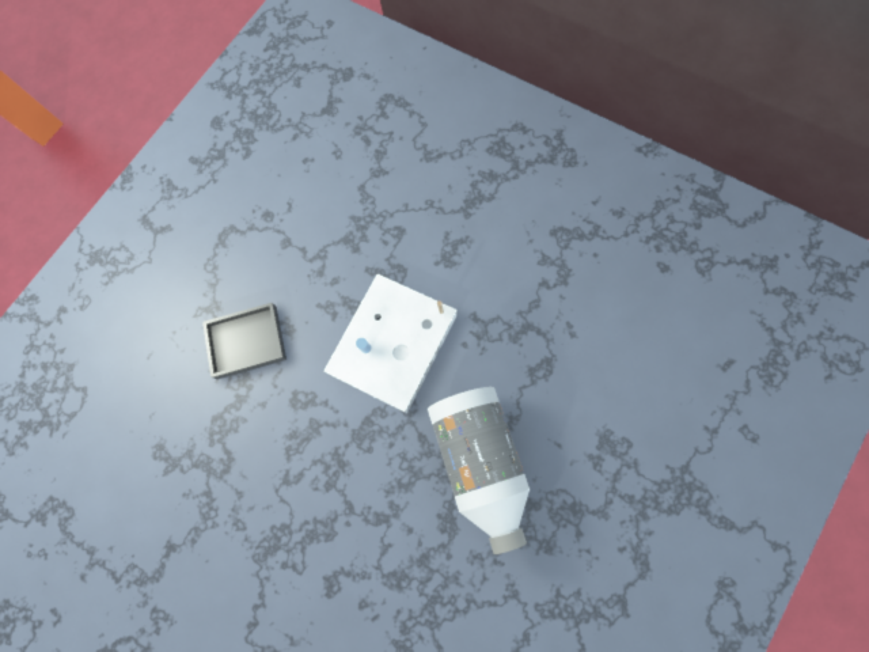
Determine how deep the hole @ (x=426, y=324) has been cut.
around 10 mm

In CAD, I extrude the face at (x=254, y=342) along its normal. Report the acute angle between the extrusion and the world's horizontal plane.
around 90°

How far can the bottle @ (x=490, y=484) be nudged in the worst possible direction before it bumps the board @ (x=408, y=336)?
around 25 mm

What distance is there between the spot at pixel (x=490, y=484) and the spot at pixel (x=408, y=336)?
around 172 mm

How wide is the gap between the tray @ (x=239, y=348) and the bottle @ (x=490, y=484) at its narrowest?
around 164 mm

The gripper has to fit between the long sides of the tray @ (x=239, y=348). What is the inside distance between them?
around 55 mm

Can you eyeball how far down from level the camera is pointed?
around 73°

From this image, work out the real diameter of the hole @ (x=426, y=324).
around 11 mm

